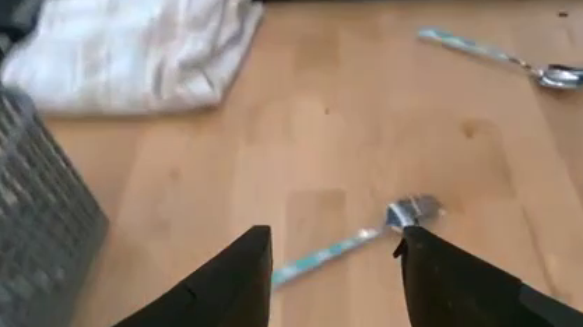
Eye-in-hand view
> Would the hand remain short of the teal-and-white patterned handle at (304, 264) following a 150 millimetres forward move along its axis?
yes
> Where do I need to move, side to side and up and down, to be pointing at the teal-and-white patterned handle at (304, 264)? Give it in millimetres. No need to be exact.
8 left, then 125 down
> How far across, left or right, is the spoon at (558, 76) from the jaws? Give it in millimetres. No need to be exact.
238 right
